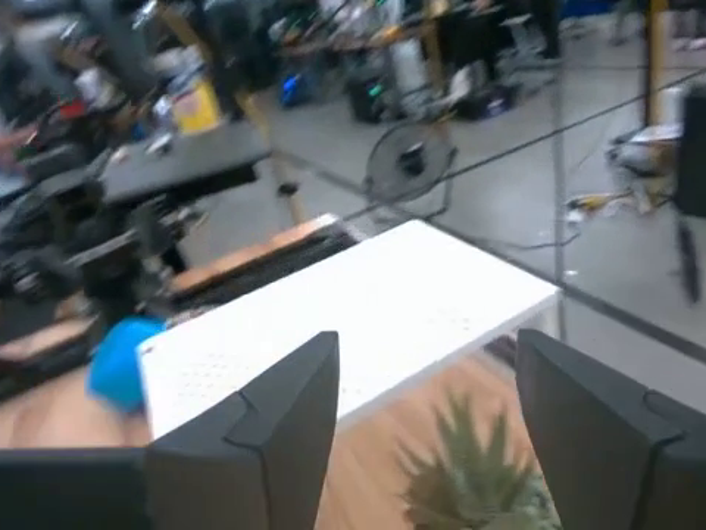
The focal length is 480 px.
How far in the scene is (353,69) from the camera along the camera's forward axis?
577.2 centimetres

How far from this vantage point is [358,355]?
0.371m

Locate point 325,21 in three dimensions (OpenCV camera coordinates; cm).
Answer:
(-32.1, -298.0, 585.8)

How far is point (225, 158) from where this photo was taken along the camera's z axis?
104.8 centimetres

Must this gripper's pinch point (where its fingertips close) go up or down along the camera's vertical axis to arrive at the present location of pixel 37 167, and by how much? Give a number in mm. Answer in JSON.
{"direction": "up", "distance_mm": 135}

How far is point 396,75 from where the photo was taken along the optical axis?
5.496 meters

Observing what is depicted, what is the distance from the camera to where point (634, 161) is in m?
2.812

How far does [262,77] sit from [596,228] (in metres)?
5.137

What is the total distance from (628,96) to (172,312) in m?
4.693

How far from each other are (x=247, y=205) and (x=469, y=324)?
334.2 centimetres

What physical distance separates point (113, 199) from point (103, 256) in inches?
17.93

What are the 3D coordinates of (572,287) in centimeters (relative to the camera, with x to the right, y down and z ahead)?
(95.4, 9.9, 199.7)

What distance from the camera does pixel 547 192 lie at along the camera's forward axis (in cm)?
288.0

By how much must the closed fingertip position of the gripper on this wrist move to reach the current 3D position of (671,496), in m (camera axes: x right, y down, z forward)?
(0.021, 0.009, -0.053)

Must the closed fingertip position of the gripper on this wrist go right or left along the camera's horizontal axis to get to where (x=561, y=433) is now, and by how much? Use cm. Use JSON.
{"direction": "right", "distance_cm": 1.9}

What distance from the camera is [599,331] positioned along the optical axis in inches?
68.13

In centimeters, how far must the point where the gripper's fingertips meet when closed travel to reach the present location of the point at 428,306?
30.0

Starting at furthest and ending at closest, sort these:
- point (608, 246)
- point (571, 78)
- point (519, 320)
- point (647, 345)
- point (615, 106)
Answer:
point (571, 78) > point (615, 106) > point (608, 246) > point (647, 345) > point (519, 320)

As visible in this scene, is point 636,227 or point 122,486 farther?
point 636,227

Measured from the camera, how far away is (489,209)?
9.451ft

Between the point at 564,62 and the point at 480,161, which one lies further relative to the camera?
the point at 564,62

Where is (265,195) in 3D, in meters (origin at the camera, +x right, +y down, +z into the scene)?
(-0.655, -0.529, 3.669)

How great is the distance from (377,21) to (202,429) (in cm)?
623.5

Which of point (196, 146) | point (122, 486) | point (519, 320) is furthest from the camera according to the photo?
point (196, 146)

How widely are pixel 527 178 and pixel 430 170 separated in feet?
2.295

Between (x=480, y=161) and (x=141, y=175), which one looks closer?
(x=141, y=175)

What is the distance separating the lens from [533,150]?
3568 mm
